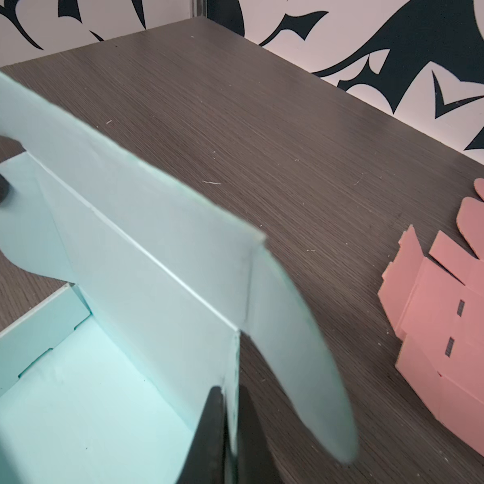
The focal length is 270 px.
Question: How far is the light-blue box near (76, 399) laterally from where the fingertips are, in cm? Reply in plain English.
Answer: The side-to-side move that centers the gripper on the light-blue box near (76, 399) is 10.8 centimetres left.

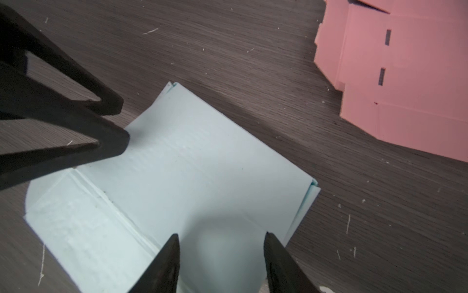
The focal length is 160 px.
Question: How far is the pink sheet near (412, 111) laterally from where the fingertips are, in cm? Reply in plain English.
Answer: The side-to-side move that centers the gripper on the pink sheet near (412, 111) is 18.3 centimetres right.

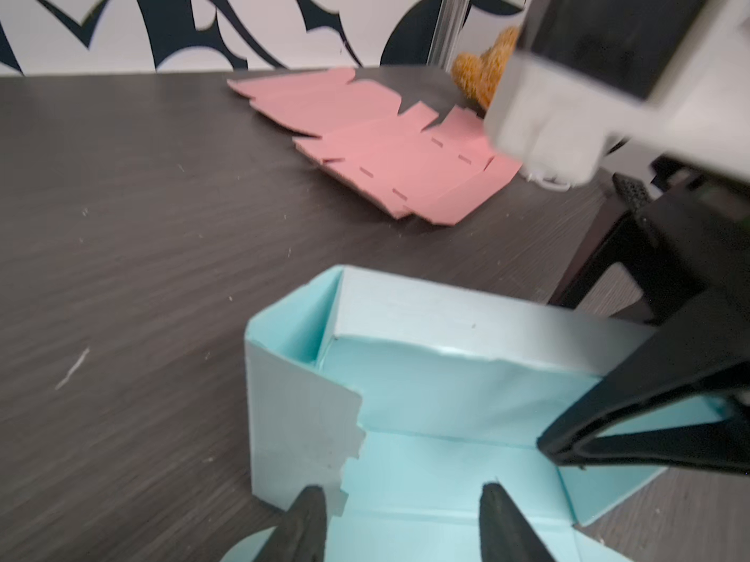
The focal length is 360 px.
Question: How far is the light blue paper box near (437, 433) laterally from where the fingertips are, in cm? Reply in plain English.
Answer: The side-to-side move that centers the gripper on the light blue paper box near (437, 433) is 2.2 centimetres right.

